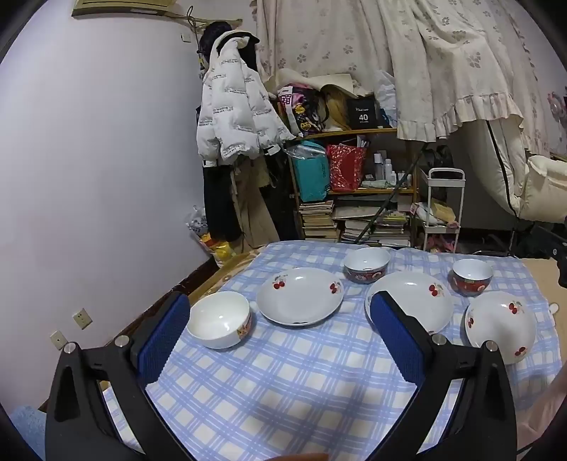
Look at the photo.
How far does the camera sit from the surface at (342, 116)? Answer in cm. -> 100.6
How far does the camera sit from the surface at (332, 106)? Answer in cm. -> 98.1
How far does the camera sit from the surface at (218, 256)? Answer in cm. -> 131.4
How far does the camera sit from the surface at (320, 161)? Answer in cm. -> 107.2
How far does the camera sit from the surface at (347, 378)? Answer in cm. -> 27.5
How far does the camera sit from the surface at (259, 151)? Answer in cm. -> 95.3
